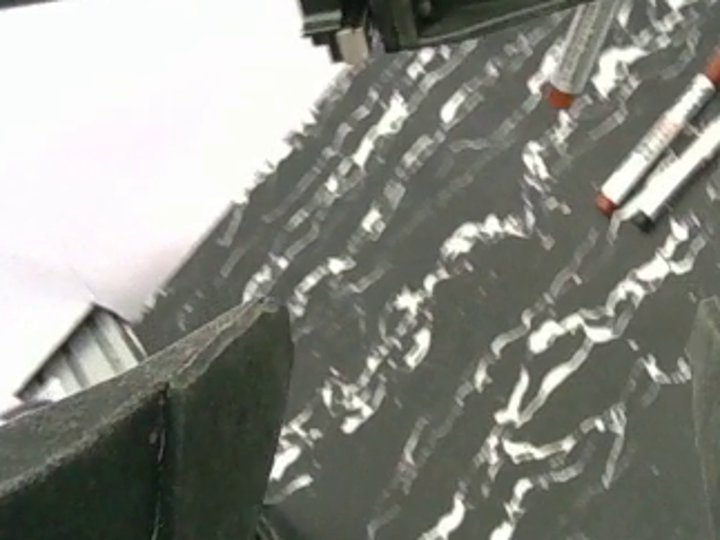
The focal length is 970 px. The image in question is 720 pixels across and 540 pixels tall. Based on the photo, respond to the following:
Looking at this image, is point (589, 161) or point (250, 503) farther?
point (589, 161)

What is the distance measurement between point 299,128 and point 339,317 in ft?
0.714

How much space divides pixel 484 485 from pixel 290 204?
12.58 inches

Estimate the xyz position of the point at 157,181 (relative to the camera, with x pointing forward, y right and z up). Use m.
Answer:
(0.820, -0.158, 0.072)

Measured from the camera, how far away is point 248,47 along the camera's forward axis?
0.806m

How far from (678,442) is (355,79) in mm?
450

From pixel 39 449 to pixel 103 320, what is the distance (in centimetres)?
77.0

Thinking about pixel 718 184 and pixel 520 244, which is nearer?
pixel 718 184

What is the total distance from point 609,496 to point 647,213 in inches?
6.29

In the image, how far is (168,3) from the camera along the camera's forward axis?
76.4 cm

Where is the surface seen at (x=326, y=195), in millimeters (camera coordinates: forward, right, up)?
(738, -22, 56)

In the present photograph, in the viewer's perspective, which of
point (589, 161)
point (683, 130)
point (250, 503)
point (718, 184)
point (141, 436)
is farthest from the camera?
point (589, 161)

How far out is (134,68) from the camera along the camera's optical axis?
773mm

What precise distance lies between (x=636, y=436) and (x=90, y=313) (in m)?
0.520

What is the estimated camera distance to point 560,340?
1.718ft

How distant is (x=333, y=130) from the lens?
2.555 ft

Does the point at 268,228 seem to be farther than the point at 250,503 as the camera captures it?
Yes

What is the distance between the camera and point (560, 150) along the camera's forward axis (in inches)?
23.62

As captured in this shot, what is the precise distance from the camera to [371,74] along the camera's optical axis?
2.579ft

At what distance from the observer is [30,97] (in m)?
0.749

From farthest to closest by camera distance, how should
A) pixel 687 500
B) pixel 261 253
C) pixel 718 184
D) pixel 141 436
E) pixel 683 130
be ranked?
pixel 261 253
pixel 683 130
pixel 718 184
pixel 687 500
pixel 141 436

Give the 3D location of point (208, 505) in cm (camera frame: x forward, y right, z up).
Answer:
(11.6, -1.6, -2.6)

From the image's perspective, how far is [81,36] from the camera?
0.748 metres
